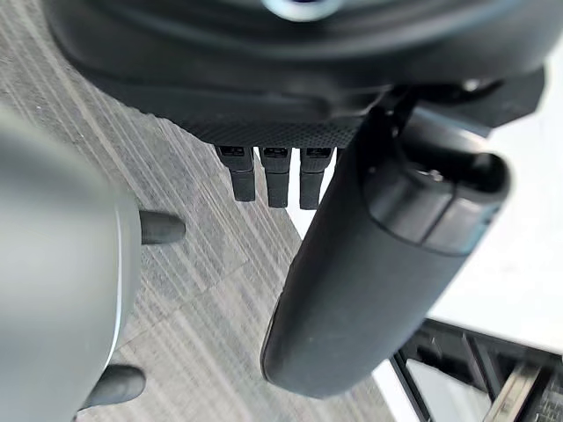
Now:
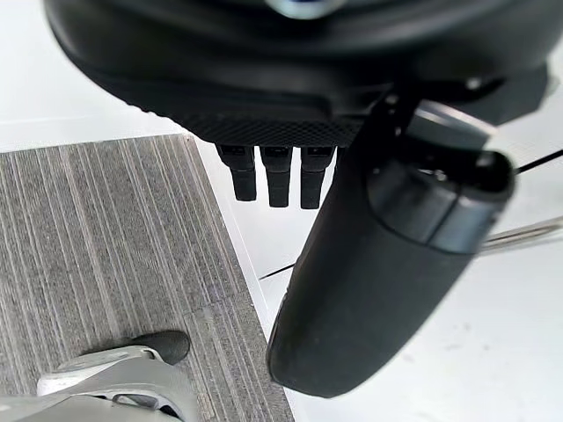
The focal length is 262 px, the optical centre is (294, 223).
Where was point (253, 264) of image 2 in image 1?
hidden
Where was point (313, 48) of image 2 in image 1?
on the gripper
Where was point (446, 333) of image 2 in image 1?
hidden
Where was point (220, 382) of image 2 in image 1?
[249, 233]
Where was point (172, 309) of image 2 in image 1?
[191, 174]
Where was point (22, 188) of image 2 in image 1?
out of view
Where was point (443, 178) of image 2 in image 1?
on the gripper
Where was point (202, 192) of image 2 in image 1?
hidden
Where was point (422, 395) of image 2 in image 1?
hidden
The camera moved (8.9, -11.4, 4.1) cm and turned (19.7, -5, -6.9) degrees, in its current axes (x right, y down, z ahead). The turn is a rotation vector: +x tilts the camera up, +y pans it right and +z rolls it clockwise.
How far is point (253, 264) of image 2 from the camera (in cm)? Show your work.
In image 1: hidden, so can't triangulate
Depth by eye ≈ 55.6 cm
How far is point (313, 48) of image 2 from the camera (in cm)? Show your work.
In image 1: it moves with the camera, so can't triangulate
Depth by eye ≈ 4.2 cm
